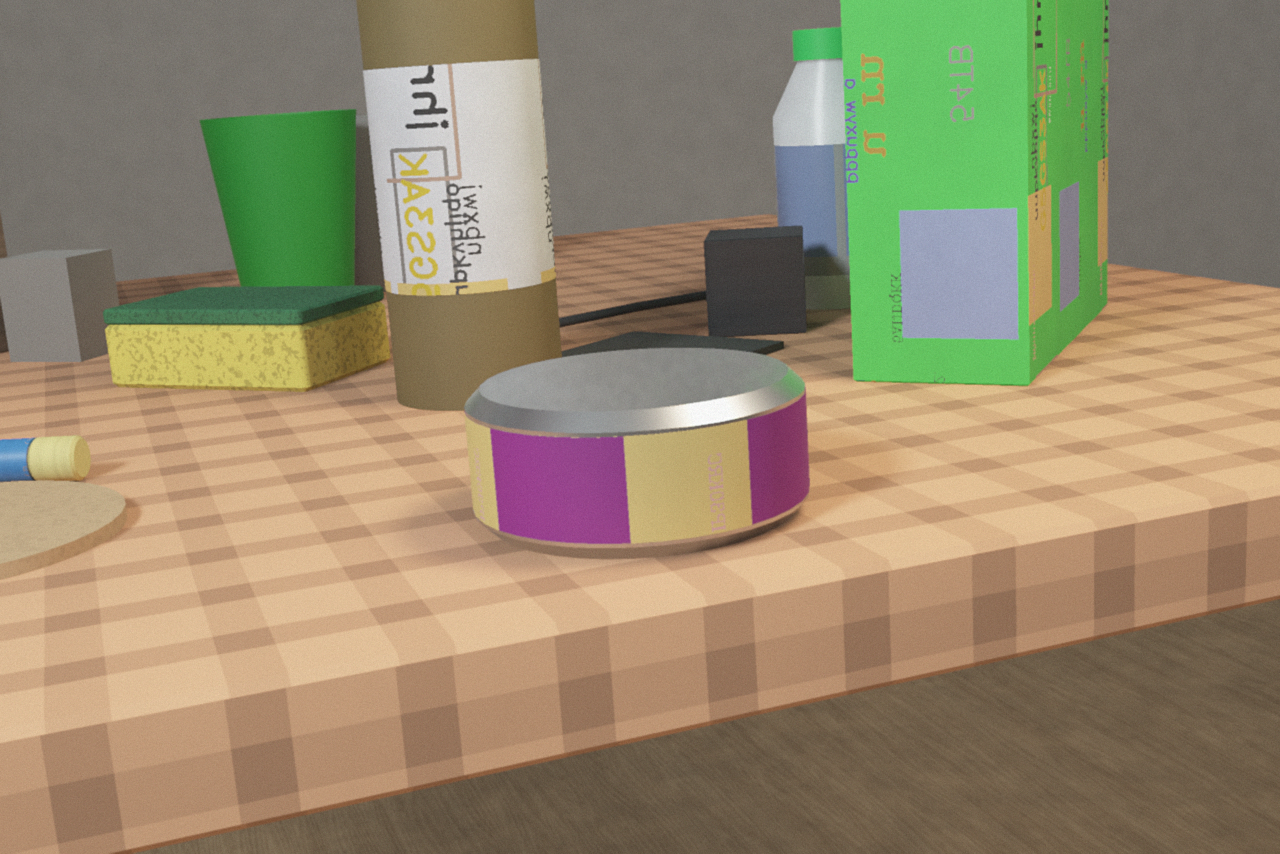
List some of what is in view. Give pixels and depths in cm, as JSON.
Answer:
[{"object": "sponge", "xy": [248, 338], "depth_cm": 57.8}, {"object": "cube", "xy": [755, 281], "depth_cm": 62.6}]

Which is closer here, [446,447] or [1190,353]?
[446,447]

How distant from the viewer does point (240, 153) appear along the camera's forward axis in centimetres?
74.3

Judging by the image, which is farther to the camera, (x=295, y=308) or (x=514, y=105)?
(x=295, y=308)

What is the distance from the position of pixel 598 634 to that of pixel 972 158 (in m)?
0.25

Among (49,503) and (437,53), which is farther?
(437,53)

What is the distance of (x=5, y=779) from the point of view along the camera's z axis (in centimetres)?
28.1

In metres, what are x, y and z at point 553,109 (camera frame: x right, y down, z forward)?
(-0.227, -0.834, 4.039)

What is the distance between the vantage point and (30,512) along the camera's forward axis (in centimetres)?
41.4

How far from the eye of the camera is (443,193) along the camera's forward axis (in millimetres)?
508

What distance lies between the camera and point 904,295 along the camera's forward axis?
0.51 meters

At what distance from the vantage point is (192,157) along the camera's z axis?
3937 millimetres

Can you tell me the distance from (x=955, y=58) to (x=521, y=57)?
0.465 ft

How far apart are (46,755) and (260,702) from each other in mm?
39

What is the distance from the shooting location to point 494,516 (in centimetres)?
36.6

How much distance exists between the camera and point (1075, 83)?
1.828 ft

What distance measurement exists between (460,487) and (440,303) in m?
0.11

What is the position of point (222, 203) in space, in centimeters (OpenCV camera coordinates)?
(-20.8, -11.1, 76.6)
